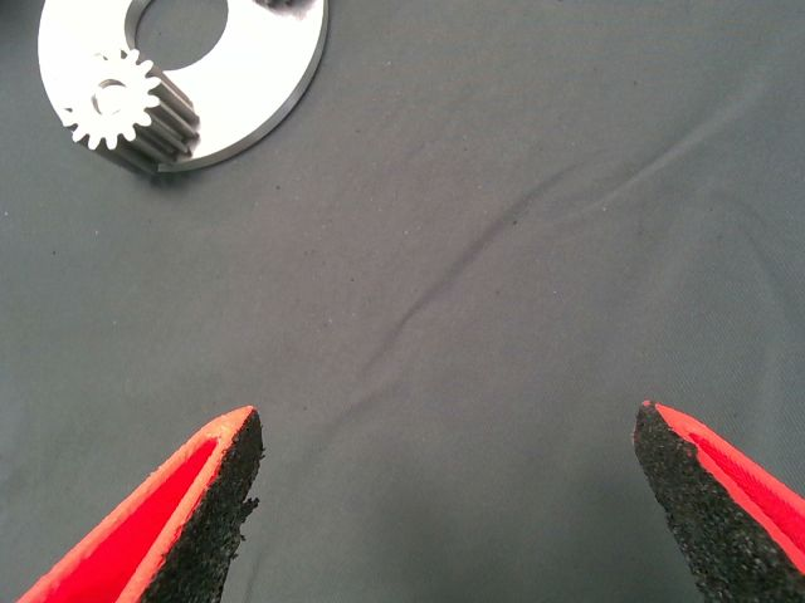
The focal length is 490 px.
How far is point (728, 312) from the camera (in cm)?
18.0
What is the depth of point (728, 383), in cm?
17.7
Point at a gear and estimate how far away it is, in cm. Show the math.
Pixel: (130, 116)
Edge pixels: (113, 158), (160, 69)
Span in pixels = sqrt((160 - 113)^2 + (158 - 69)^2) = 101 px
Actual span: about 3.9 cm
Depth = focal length * actual span / span in pixels = 490 * 3.9 / 101 = 18.9 cm
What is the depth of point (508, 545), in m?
0.18
